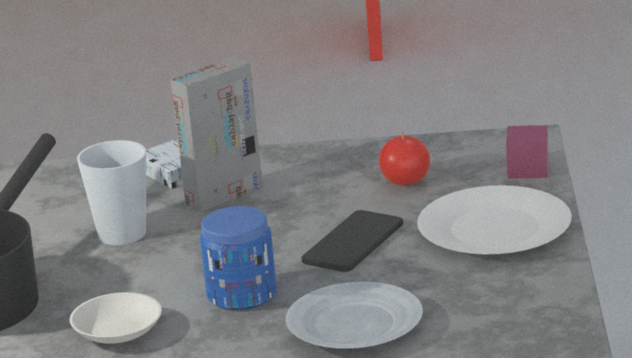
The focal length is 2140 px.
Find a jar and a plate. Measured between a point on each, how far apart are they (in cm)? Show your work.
Jar: at (238, 258), depth ≈ 255.9 cm
Plate: at (354, 315), depth ≈ 255.2 cm
Difference across the image ≈ 15.4 cm
Depth difference = 255.9 - 255.2 = 0.7 cm
Distance = √(difference across the image² + depth difference²) = √(15.4² + 0.7²) = 15.4 cm
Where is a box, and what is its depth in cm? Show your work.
Position in the image: (217, 133)
Edges: (177, 139), (256, 129)
Size in the image = √((256 - 177)² + (139 - 129)²) = 80 px
Real size ≈ 11.1 cm
Depth = focal length · real size / size in the image = 2140 · 11.1 / 80 = 296.9 cm
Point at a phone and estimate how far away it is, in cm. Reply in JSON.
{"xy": [352, 241], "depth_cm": 271.9}
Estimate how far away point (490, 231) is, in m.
2.72
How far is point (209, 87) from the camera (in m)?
2.80
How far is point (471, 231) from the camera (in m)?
2.73
